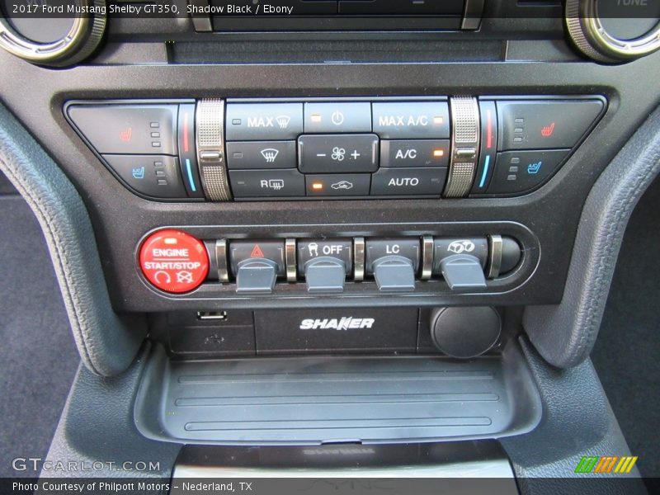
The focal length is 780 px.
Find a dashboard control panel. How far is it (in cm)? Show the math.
Position in the image: (333, 145)
Endpoints: (90, 145), (581, 141)
Size in the image = sqrt((581 - 90)^2 + (145 - 141)^2) = 491 px
Actual size: about 20.0 cm
Distance = focal length * actual size / size in the image = 780 * 20.0 / 491 = 31.8 cm
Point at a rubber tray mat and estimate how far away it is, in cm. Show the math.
Position in the image: (336, 399)
Endpoints: (138, 403), (537, 396)
Size in the image = sqrt((537 - 138)^2 + (403 - 396)^2) = 399 px
Actual size: about 19.4 cm
Distance = focal length * actual size / size in the image = 780 * 19.4 / 399 = 37.9 cm
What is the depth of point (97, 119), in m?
0.315
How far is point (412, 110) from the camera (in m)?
0.316
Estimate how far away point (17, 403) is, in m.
0.510
